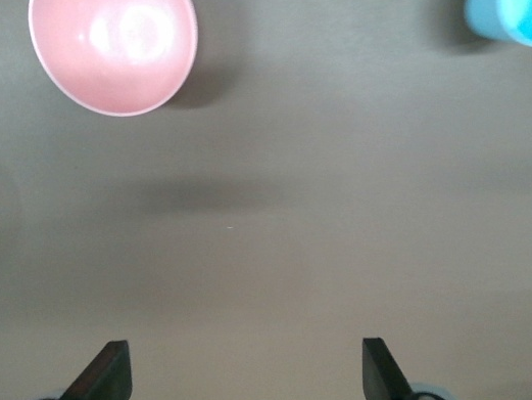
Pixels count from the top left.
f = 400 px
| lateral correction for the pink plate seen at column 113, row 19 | left |
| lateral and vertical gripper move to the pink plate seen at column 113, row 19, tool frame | left by 133 millimetres and up by 200 millimetres |
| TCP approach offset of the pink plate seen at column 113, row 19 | 220 millimetres |
